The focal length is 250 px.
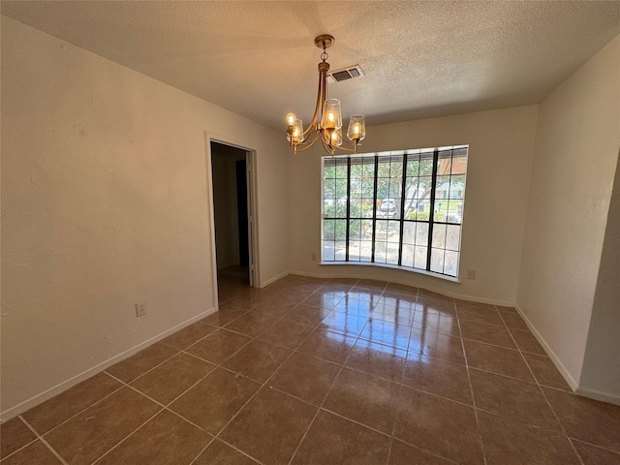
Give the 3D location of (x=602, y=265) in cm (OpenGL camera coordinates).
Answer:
(193, -22, -162)

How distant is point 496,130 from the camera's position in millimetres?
2965

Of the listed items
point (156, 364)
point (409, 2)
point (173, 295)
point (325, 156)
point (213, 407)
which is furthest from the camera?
point (325, 156)

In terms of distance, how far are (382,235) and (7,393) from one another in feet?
13.7

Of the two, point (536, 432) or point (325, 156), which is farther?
point (325, 156)

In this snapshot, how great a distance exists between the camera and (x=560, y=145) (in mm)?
2252

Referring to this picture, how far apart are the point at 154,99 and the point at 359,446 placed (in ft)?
10.0

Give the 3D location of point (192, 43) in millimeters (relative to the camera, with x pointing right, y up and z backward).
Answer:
(-817, 1314, -1704)

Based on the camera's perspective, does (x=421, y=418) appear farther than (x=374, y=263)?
No

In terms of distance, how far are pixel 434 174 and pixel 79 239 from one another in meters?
4.04

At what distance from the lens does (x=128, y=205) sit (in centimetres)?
208

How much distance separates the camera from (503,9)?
54.9 inches

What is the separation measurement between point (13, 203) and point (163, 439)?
5.54 feet

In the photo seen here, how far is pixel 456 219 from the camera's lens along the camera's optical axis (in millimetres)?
3428

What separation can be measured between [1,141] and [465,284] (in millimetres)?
4535

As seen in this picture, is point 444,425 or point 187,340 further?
point 187,340

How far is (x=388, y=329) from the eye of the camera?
102 inches

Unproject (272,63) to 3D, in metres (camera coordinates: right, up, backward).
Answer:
(-0.30, 1.34, -1.95)

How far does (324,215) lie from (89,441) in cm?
359

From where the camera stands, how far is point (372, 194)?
410 centimetres

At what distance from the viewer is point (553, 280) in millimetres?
2199

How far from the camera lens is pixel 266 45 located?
1.72m

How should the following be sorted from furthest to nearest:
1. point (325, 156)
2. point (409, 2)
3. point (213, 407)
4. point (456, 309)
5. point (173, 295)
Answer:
1. point (325, 156)
2. point (456, 309)
3. point (173, 295)
4. point (213, 407)
5. point (409, 2)
